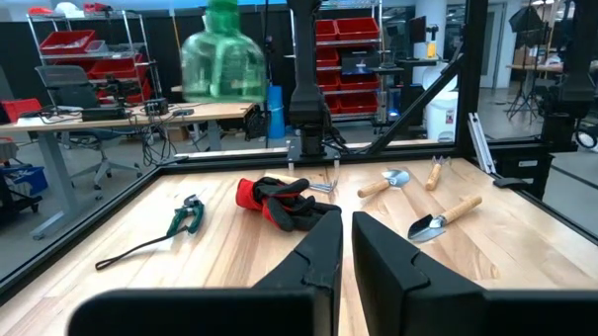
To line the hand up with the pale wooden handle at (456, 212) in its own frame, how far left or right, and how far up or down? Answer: Right: 7.7 inches, down: 6.5 inches.
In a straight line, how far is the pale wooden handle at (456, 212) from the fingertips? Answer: Approx. 16.7 inches.
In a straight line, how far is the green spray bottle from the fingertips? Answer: Approx. 10.4 inches.
